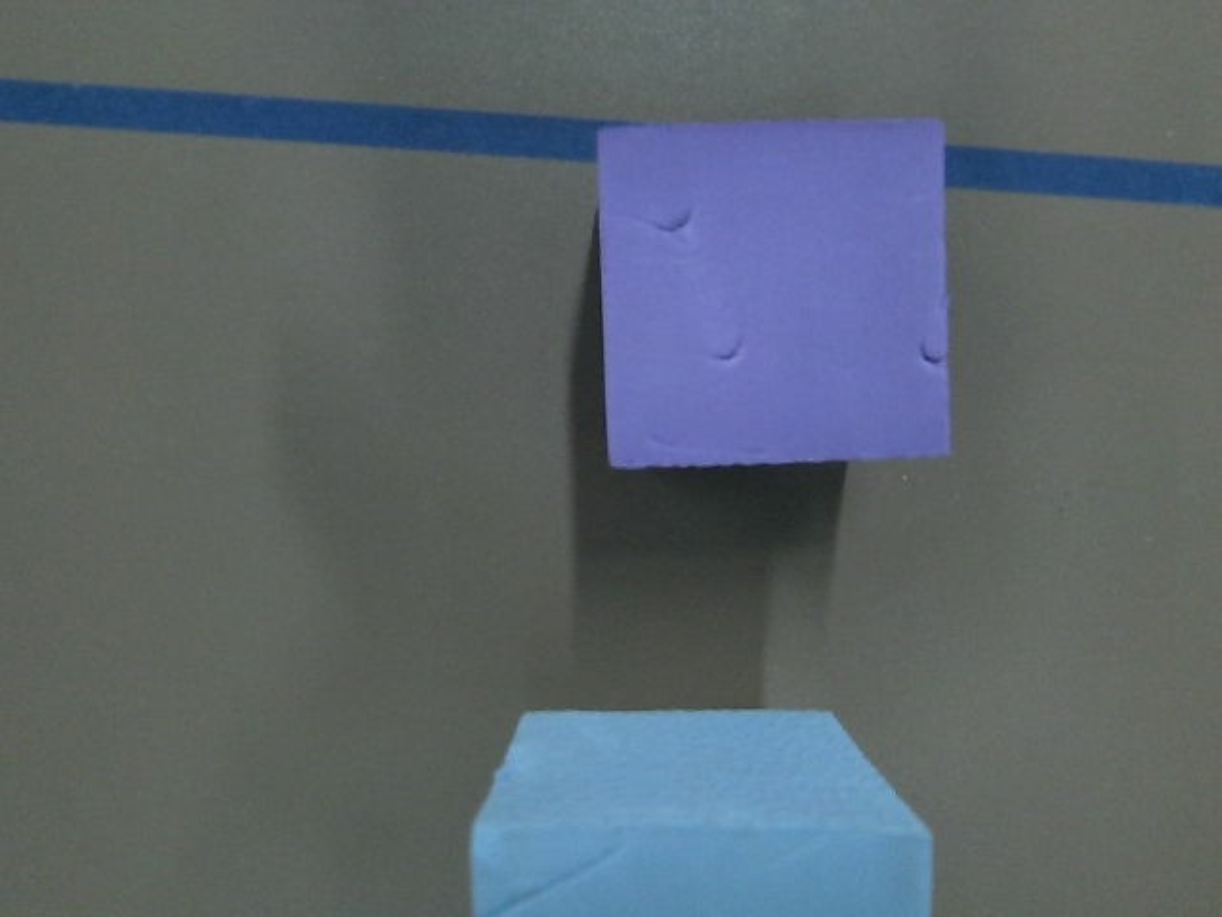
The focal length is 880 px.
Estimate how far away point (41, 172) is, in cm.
20.8
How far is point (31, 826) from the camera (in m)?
0.22
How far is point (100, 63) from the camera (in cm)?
20.7
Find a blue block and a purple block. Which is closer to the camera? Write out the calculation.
Blue block: pixel (711, 812), depth ~ 11.7 cm
Purple block: pixel (774, 253), depth ~ 15.5 cm
Comparison: 11.7 < 15.5
Answer: blue block
